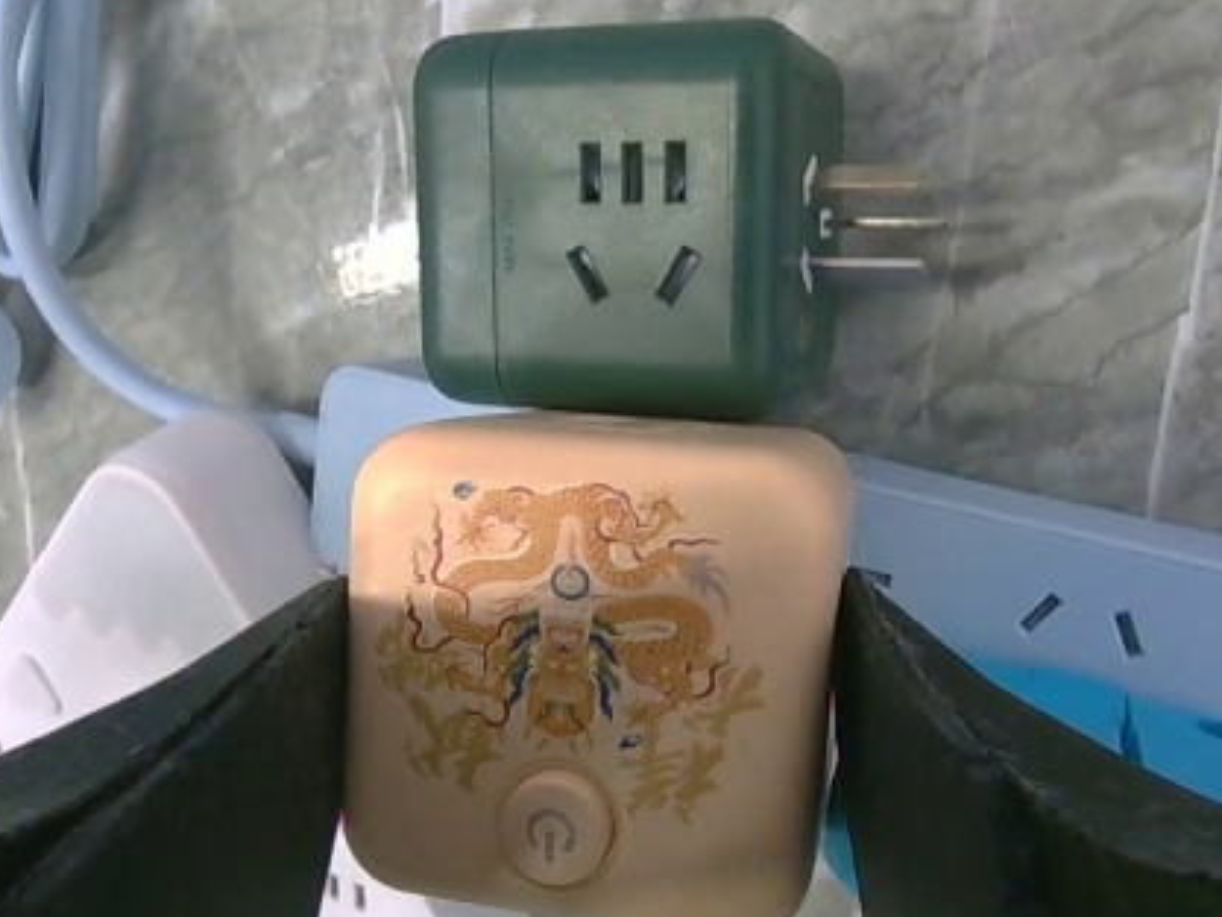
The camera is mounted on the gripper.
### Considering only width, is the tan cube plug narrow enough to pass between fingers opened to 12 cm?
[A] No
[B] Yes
[B] Yes

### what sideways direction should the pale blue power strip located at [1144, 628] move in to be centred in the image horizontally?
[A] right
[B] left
[B] left

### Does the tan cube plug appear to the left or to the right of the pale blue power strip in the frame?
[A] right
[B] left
[B] left

